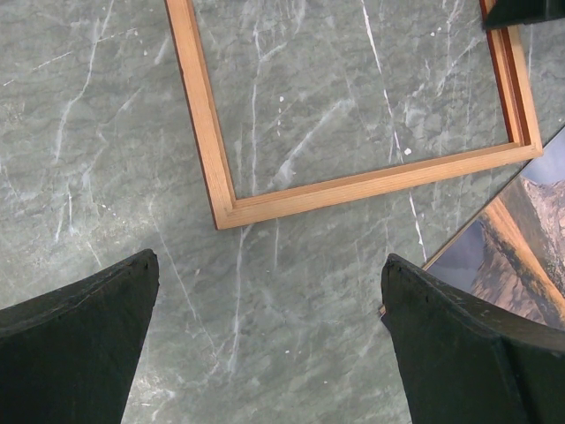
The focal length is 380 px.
[request] farther from camera: pixel (114,36) or pixel (391,218)?
[reply] pixel (391,218)
[request] Which one is closer up, pixel (323,389) or pixel (37,276)?
[reply] pixel (37,276)
[request] Which is closer to where the photo was taken from, pixel (168,162) or pixel (22,310)?
[reply] pixel (22,310)
[request] Depth to pixel (200,63), please.
[reply] ~28.9 cm
[request] how far between pixel (37,276) and pixel (168,162)
[reply] ~12.0 cm
[request] Work out how far pixel (22,310) is from pixel (391,218).
[reply] ~30.5 cm
